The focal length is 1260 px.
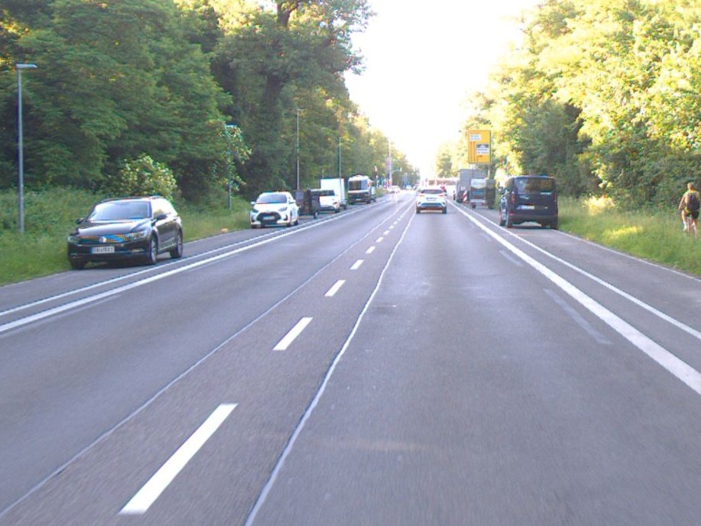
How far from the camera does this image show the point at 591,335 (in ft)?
42.9

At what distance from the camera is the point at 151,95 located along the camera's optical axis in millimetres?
55003

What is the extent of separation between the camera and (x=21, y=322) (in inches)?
633

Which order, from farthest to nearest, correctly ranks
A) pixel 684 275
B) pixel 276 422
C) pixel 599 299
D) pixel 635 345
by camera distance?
pixel 684 275
pixel 599 299
pixel 635 345
pixel 276 422

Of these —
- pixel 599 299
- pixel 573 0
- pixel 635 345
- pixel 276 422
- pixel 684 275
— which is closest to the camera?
pixel 276 422

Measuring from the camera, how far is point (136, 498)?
6.50 m

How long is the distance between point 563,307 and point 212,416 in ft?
26.8

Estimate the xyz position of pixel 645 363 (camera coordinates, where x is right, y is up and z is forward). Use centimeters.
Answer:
(260, -85, 1100)

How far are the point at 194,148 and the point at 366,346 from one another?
53.6 meters

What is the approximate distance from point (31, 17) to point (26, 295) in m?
38.4

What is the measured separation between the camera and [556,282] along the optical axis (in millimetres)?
20331

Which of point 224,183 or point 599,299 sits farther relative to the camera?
point 224,183

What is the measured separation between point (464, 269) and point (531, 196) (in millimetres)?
25328

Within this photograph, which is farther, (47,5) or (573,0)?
(573,0)

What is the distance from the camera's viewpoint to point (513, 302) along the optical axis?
16754mm

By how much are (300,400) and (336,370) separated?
5.31 feet

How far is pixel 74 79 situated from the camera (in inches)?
2087

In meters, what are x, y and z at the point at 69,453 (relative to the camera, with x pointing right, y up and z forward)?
(-1.65, -1.07, 7.70)

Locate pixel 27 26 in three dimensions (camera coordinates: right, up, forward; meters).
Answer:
(-13.74, 9.66, 54.88)

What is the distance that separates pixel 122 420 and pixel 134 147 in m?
52.7

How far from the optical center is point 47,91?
51.2 m

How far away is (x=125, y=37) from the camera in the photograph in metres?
52.9

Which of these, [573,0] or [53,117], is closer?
[53,117]
